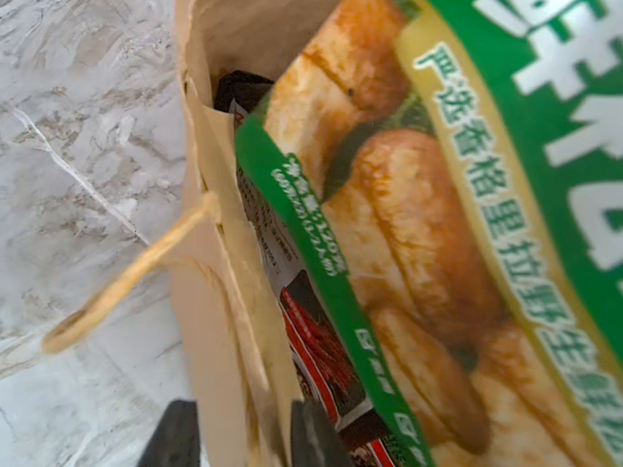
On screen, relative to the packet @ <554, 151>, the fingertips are lower.
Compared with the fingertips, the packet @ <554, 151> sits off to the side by 4.9 cm to the right.
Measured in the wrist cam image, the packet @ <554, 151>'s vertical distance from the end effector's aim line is 6.0 cm up.
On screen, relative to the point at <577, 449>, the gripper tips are higher.
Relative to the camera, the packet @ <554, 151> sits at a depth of 6.9 cm.
